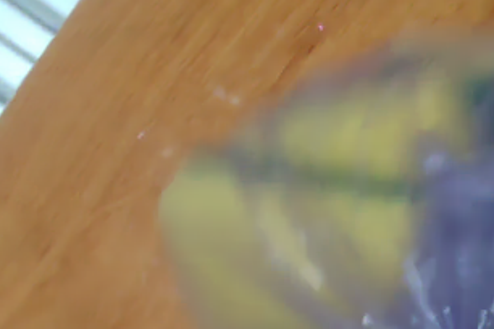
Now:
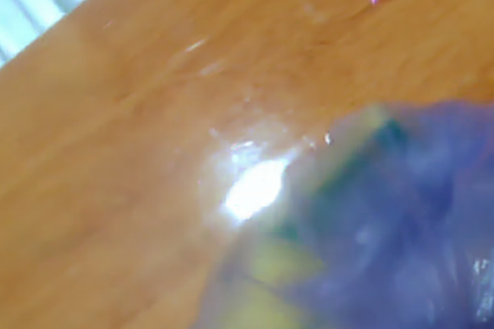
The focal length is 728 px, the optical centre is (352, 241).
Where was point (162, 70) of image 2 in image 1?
[79, 209]
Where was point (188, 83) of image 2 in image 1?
[111, 214]
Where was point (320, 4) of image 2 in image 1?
[231, 82]
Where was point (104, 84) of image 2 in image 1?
[20, 244]
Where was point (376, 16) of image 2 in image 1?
[298, 77]
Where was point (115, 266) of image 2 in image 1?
out of view
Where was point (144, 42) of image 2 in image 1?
[50, 184]
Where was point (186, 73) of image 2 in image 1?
[106, 204]
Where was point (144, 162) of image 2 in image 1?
[89, 316]
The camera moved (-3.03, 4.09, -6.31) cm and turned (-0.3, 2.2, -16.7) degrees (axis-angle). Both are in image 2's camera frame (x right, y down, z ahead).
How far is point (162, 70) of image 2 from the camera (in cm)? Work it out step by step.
Match in image 1: (79, 209)
Lens distortion: small
Without the rotation = (79, 209) rotated by (0.3, -2.2, 16.7) degrees = (69, 122)
Disparity in x = 69 - 162 = -93 px
Pixels from centre = 69 - 352 = -283 px
Depth = (focal length * move right - pixels from centre * move ahead) / disparity = (728 * (-3.03) - (-283) * (-6.31)) / (-93) = (-2205.84 - 1785.73) / (-93) = -3991.57 / (-93) = 42.9 cm
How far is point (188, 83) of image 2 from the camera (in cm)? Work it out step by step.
Match in image 1: (111, 214)
Lens distortion: small
Without the rotation = (111, 214) rotated by (0.3, -2.2, 16.7) degrees = (99, 137)
Disparity in x = 99 - 188 = -89 px
Pixels from centre = 99 - 352 = -253 px
Depth = (focal length * move right - pixels from centre * move ahead) / disparity = (728 * (-3.03) - (-253) * (-6.31)) / (-89) = (-2205.84 - 1596.43) / (-89) = -3802.27 / (-89) = 42.7 cm
